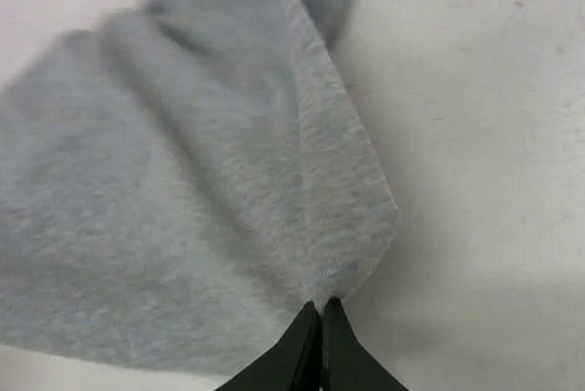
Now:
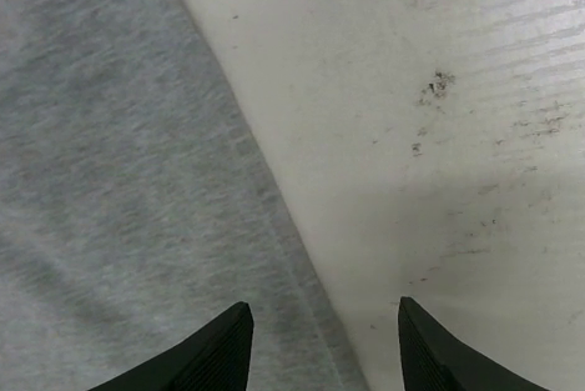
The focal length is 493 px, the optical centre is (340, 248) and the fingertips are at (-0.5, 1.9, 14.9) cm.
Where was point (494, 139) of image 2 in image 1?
out of view
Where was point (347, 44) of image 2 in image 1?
[535, 146]
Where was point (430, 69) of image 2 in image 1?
out of view
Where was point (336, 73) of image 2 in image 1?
[523, 167]
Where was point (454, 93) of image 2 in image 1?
out of view
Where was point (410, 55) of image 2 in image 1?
out of view
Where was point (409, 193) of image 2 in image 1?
[582, 271]
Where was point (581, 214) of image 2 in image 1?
out of view
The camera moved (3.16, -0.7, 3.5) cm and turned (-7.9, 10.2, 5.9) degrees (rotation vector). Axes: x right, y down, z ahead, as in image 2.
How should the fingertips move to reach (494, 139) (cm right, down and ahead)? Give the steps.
Match in image 1: out of view, so can't triangulate
Estimated depth ≈ 13.6 cm
Right of the camera = (x - centre x) × depth / focal length = (494 - 340) × 13.6 / 493 = 4.2 cm
Down from the camera = (y - centre y) × depth / focal length = (139 - 248) × 13.6 / 493 = -3.0 cm
From the fingertips = (right, down, depth) - fingertips = (4.2, -3.0, 13.6) - (-0.5, 1.9, 14.9) = (4.7, -4.9, -1.3) cm
Between the fingers? no
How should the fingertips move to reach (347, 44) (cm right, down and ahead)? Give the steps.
Match in image 1: (535, 146)
Lens distortion: small
With the camera's turn undone = (535, 146) rotated by (7.9, -10.2, -5.9) degrees = (430, 65)
Parallax in x = 430 - 347 = 83 px
Pixels from centre = 430 - 340 = 90 px
Depth = (focal length × move right - pixels from centre × move ahead) / parallax = (493 × 3.16 - 90 × 3.5) / 83 = (1557.88 - 315) / 83 = 1242.88 / 83 = 15.0 cm
Right of the camera = (x - centre x) × depth / focal length = (347 - 340) × 15.0 / 493 = 0.2 cm
Down from the camera = (y - centre y) × depth / focal length = (44 - 248) × 15.0 / 493 = -6.2 cm
From the fingertips = (right, down, depth) - fingertips = (0.2, -6.2, 15.0) - (-0.5, 1.9, 14.9) = (0.7, -8.1, 0.1) cm
Between the fingers? no
